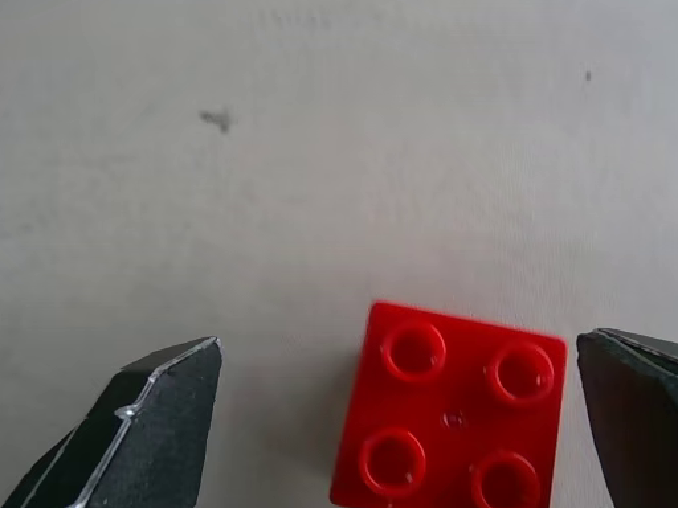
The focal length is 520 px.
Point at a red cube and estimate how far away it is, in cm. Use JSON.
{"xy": [449, 445], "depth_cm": 8.3}
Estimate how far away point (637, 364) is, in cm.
8.1
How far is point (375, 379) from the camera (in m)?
0.087
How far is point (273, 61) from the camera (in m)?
0.144
